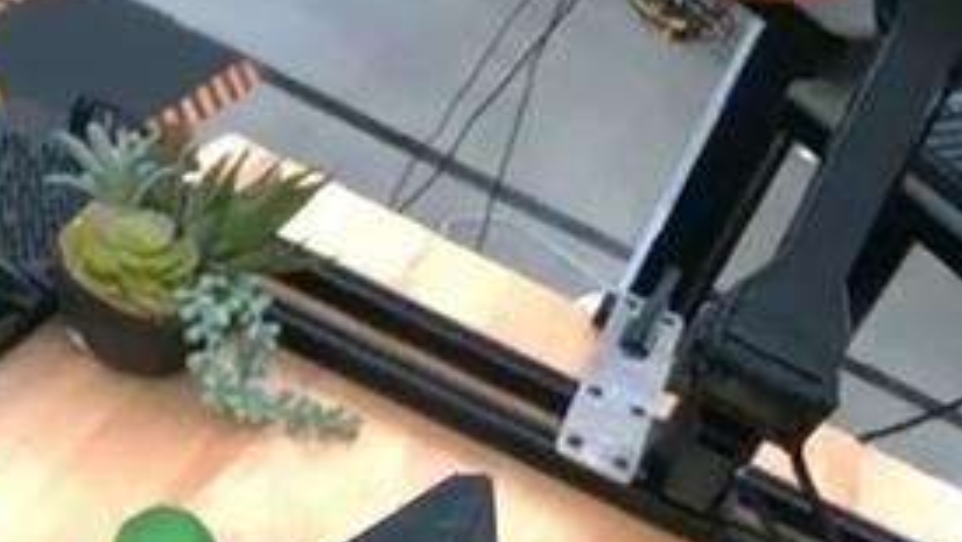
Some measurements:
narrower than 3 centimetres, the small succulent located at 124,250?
No.

